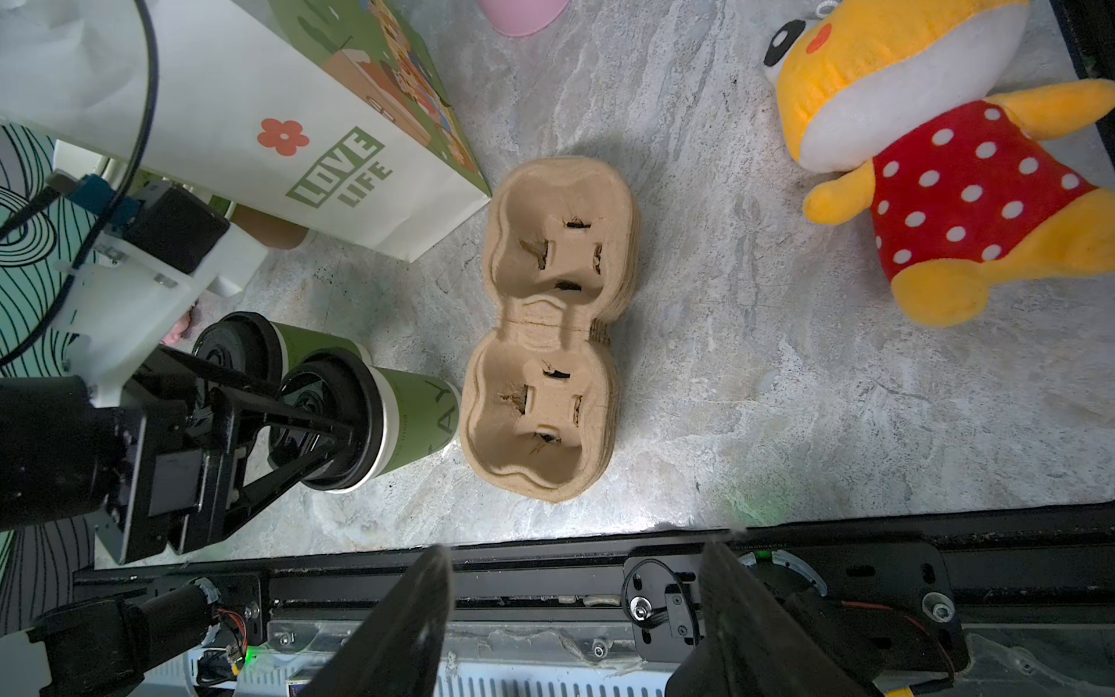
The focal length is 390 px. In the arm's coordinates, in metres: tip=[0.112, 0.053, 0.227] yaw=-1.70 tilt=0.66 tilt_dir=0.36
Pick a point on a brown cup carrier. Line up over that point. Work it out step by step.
Brown cup carrier: at (540, 400)
Going straight down, the gripper lands at: (667, 442)
Error right in the picture ≈ -0.091 m
Error up in the picture ≈ 0.031 m
Picture right, in the arm's axes = (cos(yaw), sin(yaw)) = (cos(-1.70), sin(-1.70)) = (-0.129, -0.992)
Picture up, in the arm's axes = (-sin(yaw), cos(yaw)) = (0.992, -0.129)
Move = error right × picture right + error up × picture up = -0.091 × (-0.129, -0.992) + 0.031 × (0.992, -0.129) = (0.042, 0.086) m
New position = tip + move = (0.112, 0.053) + (0.042, 0.086) = (0.154, 0.139) m
Distance to move = √(0.042² + 0.086²) = 0.096 m
Lined up before moving (within 0.02 m)? 0.096 ≥ 0.02, so no
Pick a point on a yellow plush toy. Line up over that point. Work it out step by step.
Yellow plush toy: at (884, 76)
Going straight down, the gripper lands at: (667, 442)
Error right in the picture ≈ 0.126 m
Error up in the picture ≈ 0.193 m
Picture right, in the arm's axes = (cos(yaw), sin(yaw)) = (cos(-1.70), sin(-1.70)) = (-0.129, -0.992)
Picture up, in the arm's axes = (-sin(yaw), cos(yaw)) = (0.992, -0.129)
Move = error right × picture right + error up × picture up = 0.126 × (-0.129, -0.992) + 0.193 × (0.992, -0.129) = (0.175, -0.150) m
New position = tip + move = (0.112, 0.053) + (0.175, -0.150) = (0.287, -0.097) m
Distance to move = √(0.175² + (-0.150)²) = 0.230 m
Lined up before moving (within 0.02 m)? 0.230 ≥ 0.02, so no
